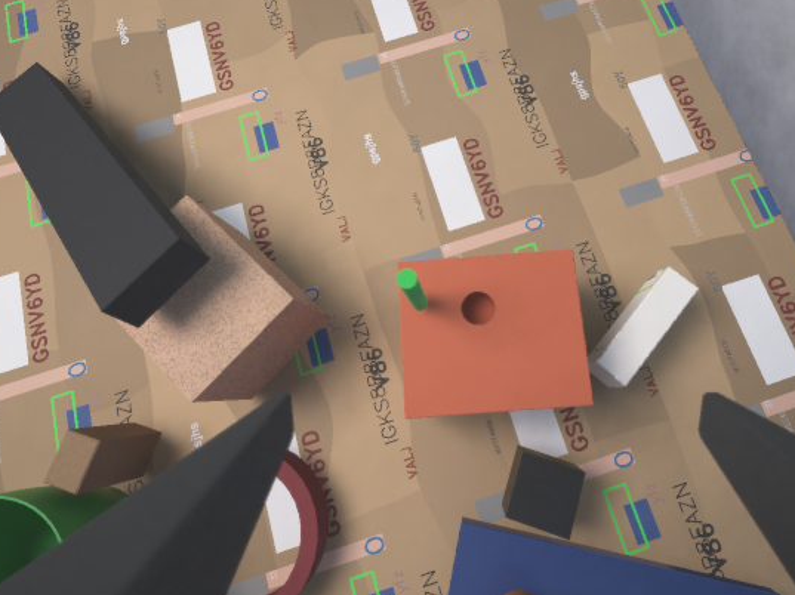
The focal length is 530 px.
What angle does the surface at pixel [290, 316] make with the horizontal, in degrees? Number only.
90

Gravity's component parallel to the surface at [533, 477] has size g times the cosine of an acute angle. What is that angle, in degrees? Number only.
90

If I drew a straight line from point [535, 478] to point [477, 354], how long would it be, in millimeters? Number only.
82

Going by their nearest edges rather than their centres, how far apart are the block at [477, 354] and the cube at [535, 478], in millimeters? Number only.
23

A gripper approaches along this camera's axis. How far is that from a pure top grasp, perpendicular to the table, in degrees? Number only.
12

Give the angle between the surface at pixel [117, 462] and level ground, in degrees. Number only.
90

